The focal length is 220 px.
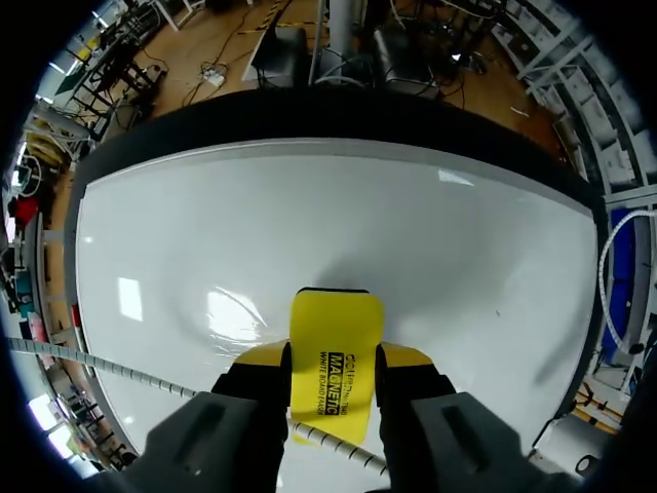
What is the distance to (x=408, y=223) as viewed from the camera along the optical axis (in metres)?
0.153

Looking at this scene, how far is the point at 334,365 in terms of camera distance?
0.095 meters

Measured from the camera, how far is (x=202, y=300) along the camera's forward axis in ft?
0.496

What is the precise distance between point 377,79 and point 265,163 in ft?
2.969

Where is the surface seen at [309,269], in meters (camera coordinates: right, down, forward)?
(-0.017, 0.013, 0.152)

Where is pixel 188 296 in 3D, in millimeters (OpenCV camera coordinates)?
(-124, 38, 151)

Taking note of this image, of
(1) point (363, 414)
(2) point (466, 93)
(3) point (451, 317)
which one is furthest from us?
(2) point (466, 93)

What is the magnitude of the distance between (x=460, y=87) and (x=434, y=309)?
1458 mm

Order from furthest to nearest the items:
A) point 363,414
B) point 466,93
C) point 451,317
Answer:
point 466,93, point 451,317, point 363,414

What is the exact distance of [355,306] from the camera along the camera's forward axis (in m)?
0.104

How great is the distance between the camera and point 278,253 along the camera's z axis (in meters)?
0.152

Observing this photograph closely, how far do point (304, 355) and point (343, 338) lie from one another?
0.021 metres

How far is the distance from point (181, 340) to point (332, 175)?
19.6cm

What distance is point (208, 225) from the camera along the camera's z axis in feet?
0.501

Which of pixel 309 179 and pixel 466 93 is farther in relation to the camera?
pixel 466 93

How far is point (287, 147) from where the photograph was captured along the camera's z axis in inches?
6.07

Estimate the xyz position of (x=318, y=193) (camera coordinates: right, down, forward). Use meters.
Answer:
(-0.011, -0.042, 0.153)

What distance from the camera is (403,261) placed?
6.00 inches

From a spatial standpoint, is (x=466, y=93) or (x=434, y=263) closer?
(x=434, y=263)

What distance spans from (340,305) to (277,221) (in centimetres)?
8.2

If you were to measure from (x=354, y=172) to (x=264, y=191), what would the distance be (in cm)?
7.0

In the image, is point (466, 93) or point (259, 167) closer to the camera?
point (259, 167)

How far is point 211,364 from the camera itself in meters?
0.150
